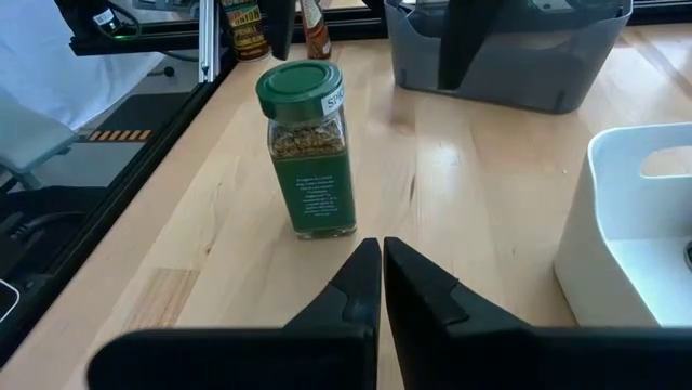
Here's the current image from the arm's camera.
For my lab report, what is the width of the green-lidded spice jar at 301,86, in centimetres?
4.1 cm
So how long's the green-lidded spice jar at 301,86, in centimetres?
11.1 cm
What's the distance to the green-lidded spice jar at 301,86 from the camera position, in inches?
6.8 in
